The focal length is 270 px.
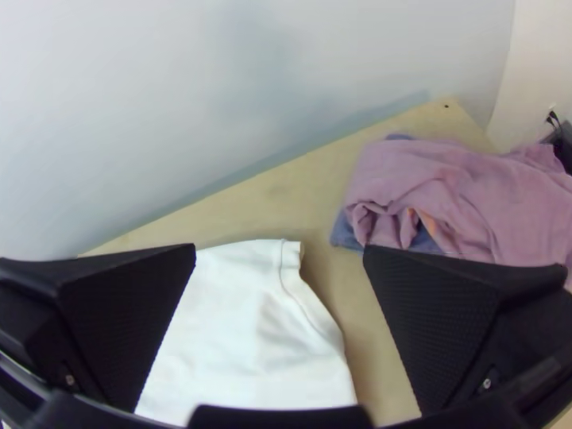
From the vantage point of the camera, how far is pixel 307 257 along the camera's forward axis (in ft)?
1.055

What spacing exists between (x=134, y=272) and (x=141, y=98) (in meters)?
0.319

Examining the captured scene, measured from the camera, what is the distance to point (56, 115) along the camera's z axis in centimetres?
25.9

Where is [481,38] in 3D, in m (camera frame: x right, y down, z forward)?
(0.389, -0.326, 0.343)

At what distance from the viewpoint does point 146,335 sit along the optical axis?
7.0 centimetres

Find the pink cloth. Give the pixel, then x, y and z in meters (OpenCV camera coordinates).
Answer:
[471,191], at (0.156, -0.015, 0.191)

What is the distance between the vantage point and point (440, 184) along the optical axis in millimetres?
204

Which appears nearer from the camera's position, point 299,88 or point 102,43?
point 102,43

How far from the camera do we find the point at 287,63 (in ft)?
1.055

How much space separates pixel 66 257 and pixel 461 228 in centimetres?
76.0

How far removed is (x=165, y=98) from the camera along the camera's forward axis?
30.9 centimetres

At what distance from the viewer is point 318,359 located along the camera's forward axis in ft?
0.821

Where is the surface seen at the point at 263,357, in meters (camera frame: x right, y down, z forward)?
(-0.024, 0.158, 0.271)

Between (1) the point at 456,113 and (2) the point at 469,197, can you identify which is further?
(1) the point at 456,113

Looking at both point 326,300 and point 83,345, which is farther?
point 326,300

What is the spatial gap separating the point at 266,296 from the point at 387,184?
6.89 inches

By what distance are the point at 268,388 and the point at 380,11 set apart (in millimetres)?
488

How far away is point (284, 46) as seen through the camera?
0.299 m
